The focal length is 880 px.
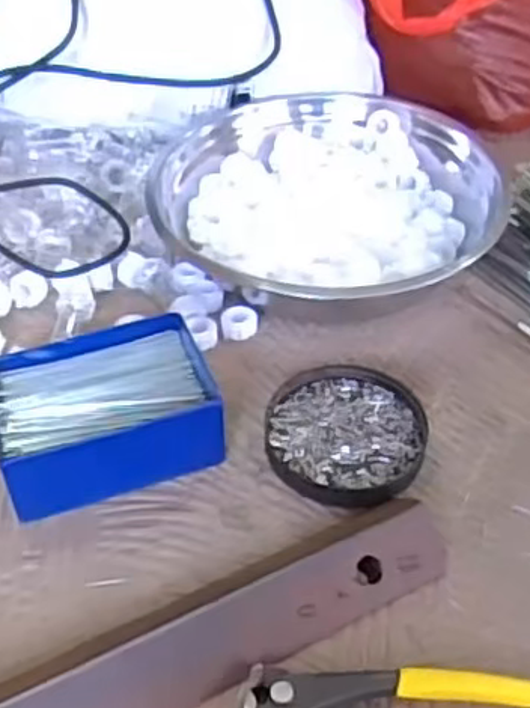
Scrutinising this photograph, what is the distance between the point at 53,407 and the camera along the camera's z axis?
1.494 feet

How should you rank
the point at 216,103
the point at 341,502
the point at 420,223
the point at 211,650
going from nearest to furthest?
the point at 211,650
the point at 341,502
the point at 420,223
the point at 216,103

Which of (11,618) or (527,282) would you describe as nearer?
(11,618)

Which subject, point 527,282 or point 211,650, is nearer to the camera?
point 211,650

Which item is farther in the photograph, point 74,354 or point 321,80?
point 321,80

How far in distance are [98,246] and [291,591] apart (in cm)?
29.2

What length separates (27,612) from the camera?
40.5cm

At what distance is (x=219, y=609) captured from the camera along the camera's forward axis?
36.9 centimetres

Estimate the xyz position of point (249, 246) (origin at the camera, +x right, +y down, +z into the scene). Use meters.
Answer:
(-0.010, -0.066, 0.542)

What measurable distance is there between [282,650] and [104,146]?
1.321 feet

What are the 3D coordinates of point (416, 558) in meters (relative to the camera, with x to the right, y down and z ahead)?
(0.071, 0.096, 0.412)

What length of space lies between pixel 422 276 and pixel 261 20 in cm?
23.9

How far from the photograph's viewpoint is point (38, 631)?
398mm

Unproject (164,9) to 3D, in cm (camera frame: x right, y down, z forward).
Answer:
(-7.0, -24.2, 62.0)

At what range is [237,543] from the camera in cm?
43.0

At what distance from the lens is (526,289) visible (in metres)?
0.572

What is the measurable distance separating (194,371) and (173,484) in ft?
0.197

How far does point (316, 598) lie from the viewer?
0.389 m

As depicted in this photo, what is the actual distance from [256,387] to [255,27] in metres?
0.273

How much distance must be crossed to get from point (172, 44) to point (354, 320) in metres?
0.240

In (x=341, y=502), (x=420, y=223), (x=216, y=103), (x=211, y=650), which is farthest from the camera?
(x=216, y=103)

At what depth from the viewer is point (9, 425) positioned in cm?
45.1

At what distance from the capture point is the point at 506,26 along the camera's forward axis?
66.8 cm
